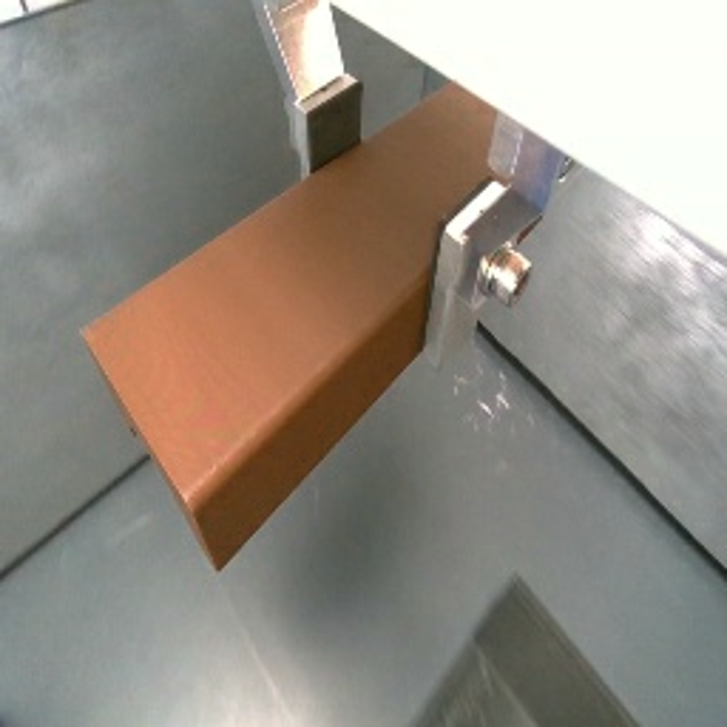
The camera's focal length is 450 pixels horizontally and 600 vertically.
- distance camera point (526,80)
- It's 7.0 cm away.
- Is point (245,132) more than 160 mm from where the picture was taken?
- Yes
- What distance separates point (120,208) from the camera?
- 28.8 cm or so.
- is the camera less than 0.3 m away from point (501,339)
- No
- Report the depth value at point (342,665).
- That's 26.0 cm.
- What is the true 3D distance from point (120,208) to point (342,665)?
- ~25.7 cm
